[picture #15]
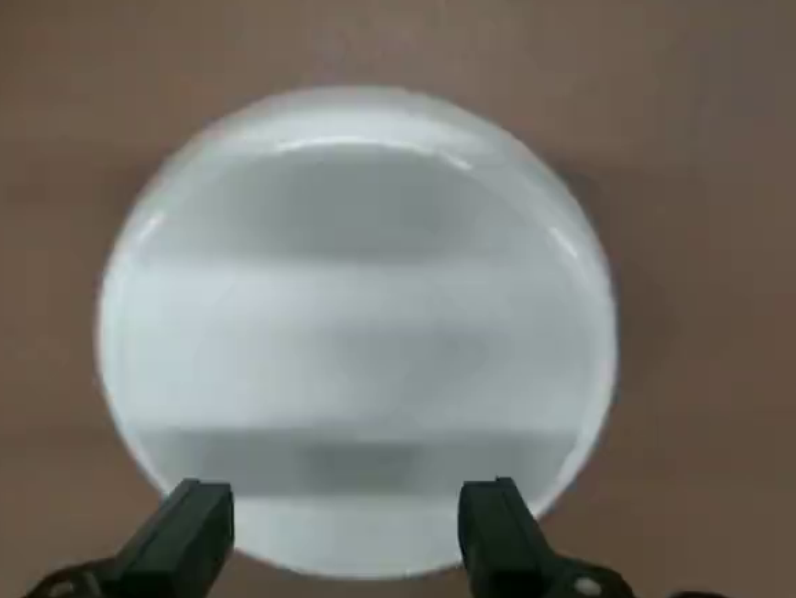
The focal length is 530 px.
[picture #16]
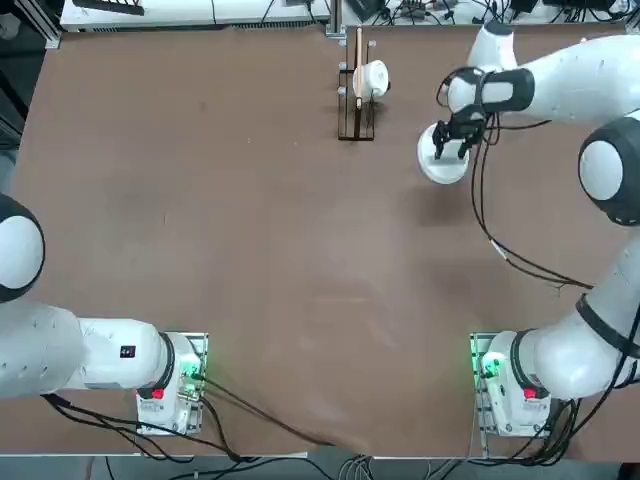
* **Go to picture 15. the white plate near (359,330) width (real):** 16.4 centimeters
